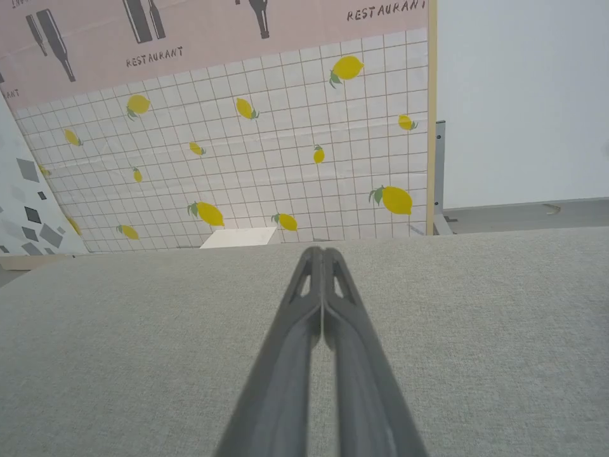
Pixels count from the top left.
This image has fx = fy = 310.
> Need to know if pixel x=311, y=235 is further from the camera than pixel x=533, y=253. Write 1 for yes and 0 for no.
1
> Is pixel x=156, y=267 nearer to the camera than pixel x=72, y=386, or the other way round?
pixel x=72, y=386
> For this image, is pixel x=408, y=298 less than 20 centimetres away from the camera? Write 1 for yes and 0 for no.
0
> Next, the distance between pixel x=257, y=253 and pixel x=120, y=418. Give it in centimeters.
about 23.7 centimetres
> depth of pixel x=257, y=253
Give it in centimeters.
about 42.9 centimetres
> Report the point-to-point distance between pixel x=72, y=386 and pixel x=408, y=298. Give it in centimeters.
about 31.1 centimetres
